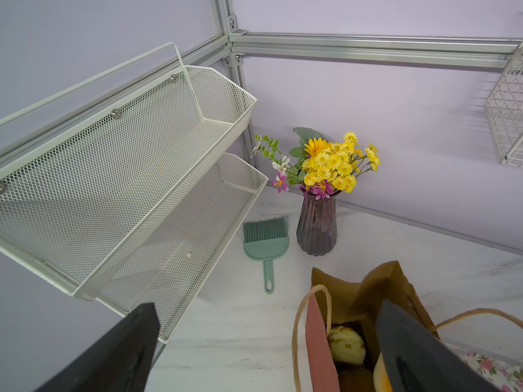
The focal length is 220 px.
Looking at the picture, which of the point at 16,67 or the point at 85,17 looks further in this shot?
the point at 85,17

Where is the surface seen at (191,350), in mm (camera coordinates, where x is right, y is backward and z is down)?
(-142, -465, 295)

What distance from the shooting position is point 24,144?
10.02 inches

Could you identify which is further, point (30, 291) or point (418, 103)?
point (418, 103)

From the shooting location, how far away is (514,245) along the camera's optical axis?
49.0 centimetres

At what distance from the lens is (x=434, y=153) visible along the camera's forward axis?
1.471ft

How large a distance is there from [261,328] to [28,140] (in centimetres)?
46.0

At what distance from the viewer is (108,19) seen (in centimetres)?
31.1

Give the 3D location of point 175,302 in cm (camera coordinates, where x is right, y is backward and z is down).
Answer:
(-15.0, -40.4, 17.7)

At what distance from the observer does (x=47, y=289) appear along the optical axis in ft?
1.09

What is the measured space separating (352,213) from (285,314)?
0.32 metres

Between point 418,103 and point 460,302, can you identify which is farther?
point 460,302

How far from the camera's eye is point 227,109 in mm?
409

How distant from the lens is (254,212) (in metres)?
0.67

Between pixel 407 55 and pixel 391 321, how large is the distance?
422 mm

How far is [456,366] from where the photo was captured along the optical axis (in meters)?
0.06

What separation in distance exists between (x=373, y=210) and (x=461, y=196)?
0.661 ft
